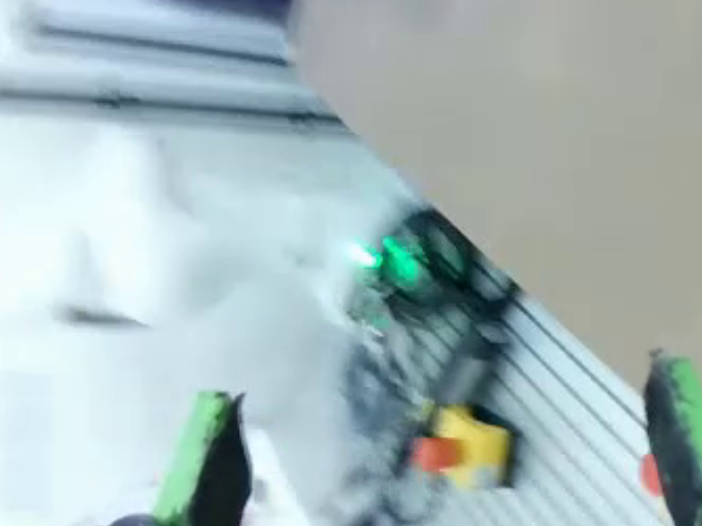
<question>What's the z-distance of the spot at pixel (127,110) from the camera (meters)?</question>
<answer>1.528</answer>
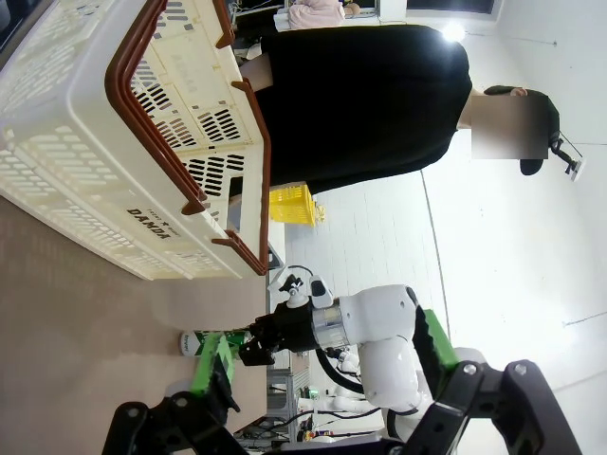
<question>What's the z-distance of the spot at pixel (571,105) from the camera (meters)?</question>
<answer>3.567</answer>
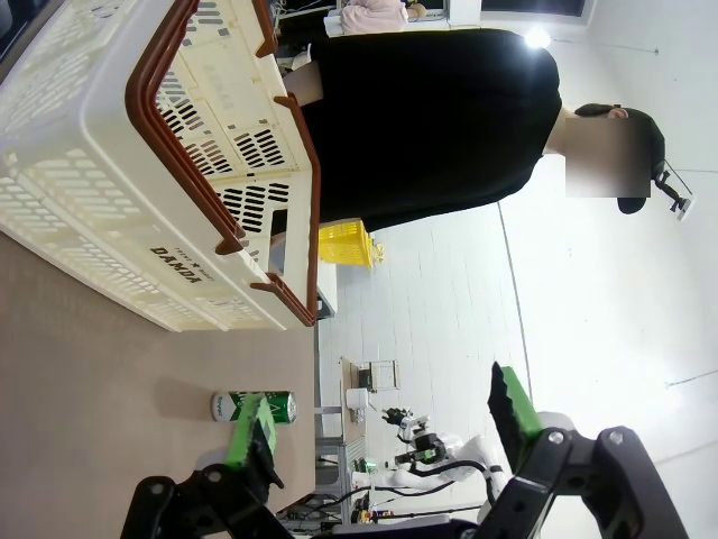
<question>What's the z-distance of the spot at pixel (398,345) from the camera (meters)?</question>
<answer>4.172</answer>
